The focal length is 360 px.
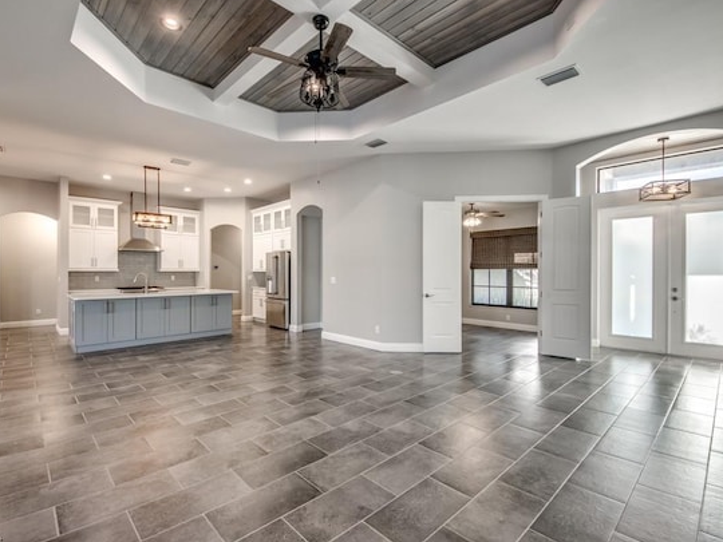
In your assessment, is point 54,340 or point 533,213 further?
point 533,213

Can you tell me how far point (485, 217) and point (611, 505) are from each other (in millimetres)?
7002

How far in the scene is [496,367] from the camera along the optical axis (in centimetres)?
488

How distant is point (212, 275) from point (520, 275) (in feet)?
26.1

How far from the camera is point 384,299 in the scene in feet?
19.2

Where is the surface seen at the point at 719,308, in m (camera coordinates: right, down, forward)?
(5.07, 0.53, 5.44)

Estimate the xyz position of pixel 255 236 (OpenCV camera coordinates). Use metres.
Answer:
(-2.75, -0.89, 8.99)

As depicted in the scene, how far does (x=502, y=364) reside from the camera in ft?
16.5

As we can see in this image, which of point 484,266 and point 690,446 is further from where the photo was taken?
point 484,266

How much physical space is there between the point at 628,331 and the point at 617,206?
2.05m

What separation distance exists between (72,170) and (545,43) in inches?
304

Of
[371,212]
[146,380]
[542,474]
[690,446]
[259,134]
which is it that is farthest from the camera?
[371,212]

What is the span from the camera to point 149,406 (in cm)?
327

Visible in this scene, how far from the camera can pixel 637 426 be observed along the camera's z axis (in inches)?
124

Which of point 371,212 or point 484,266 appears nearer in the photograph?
point 371,212

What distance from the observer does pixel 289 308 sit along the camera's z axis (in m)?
7.62

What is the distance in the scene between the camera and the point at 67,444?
8.23 ft

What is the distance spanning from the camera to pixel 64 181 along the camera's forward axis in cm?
696

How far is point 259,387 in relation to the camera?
153 inches

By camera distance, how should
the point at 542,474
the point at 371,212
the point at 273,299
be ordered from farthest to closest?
the point at 273,299 > the point at 371,212 > the point at 542,474

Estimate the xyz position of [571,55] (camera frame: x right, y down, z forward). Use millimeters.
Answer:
(1817, -1886, 3274)

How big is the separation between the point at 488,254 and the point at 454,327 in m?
3.74

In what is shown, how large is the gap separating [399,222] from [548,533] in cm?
452
